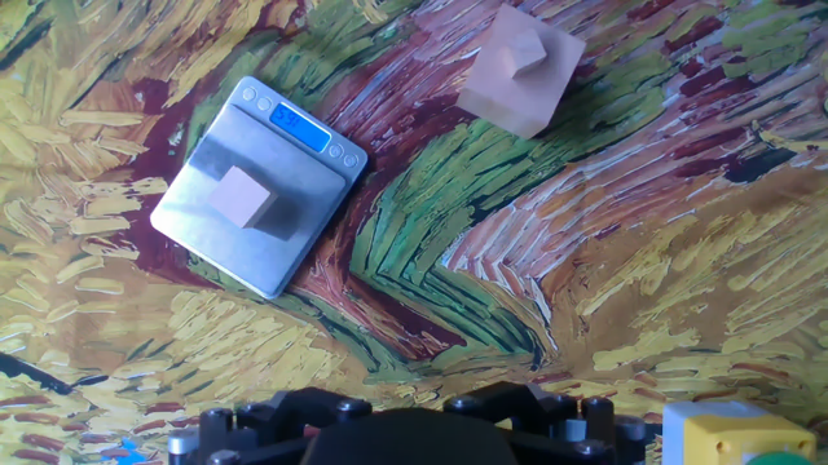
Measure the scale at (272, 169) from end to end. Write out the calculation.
Real span ≈ 12.5 cm
Edges: (209, 263), (308, 114)
Span in the image = √((308 − 209)² + (263 − 114)²) = 179 px
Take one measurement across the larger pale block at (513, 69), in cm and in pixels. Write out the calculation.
Real span ≈ 5.7 cm
Edges: (479, 53), (561, 93)
Span in the image = √((561 − 479)² + (93 − 53)²) = 91 px
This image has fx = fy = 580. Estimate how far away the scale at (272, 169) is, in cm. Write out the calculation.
Depth = focal length × real span / span in the image = 580 × 12.5 / 179 = 40.5 cm
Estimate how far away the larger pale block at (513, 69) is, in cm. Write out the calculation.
Depth = focal length × real span / span in the image = 580 × 5.7 / 91 = 36.3 cm
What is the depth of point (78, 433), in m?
0.418
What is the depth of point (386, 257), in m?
0.422
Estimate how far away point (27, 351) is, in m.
0.418
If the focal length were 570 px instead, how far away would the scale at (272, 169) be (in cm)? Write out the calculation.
Depth = focal length × real span / span in the image = 570 × 12.5 / 179 = 39.8 cm
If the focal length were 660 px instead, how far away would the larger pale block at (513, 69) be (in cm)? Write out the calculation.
Depth = focal length × real span / span in the image = 660 × 5.7 / 91 = 41.3 cm
